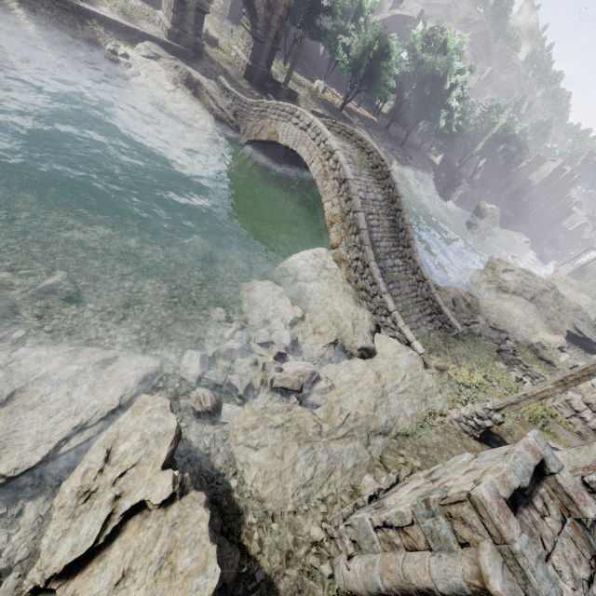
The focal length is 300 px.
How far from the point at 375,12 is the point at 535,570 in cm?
7011

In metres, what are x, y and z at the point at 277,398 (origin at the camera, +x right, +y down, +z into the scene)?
(-0.53, 2.67, 7.94)

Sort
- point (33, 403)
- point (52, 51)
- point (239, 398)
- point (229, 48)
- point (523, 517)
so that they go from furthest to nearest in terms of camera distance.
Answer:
point (229, 48), point (52, 51), point (239, 398), point (33, 403), point (523, 517)

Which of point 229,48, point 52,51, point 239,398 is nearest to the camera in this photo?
point 239,398

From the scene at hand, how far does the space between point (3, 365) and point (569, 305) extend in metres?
32.3

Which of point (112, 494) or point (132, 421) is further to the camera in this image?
point (132, 421)

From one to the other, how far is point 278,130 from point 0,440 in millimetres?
15565

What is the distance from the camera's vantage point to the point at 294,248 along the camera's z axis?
1516 cm

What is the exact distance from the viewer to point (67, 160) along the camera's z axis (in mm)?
11914

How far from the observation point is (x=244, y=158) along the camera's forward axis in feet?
58.5

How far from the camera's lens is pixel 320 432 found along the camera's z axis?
733cm

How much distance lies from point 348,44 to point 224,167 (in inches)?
1012

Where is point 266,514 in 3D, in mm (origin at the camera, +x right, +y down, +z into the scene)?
(-605, 4200, 5781)

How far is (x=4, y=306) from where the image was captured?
695 centimetres

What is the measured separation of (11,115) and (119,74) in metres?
6.75

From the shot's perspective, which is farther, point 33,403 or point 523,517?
point 33,403

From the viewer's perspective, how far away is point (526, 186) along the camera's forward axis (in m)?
69.5

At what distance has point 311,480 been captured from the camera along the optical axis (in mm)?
6508

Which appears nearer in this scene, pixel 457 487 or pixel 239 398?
pixel 457 487

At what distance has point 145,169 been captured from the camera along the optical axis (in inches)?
545

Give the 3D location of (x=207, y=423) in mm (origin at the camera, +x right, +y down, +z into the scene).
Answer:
(-2095, 2890, 6875)

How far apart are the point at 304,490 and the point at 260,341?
4117 mm

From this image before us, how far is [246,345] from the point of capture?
8695mm
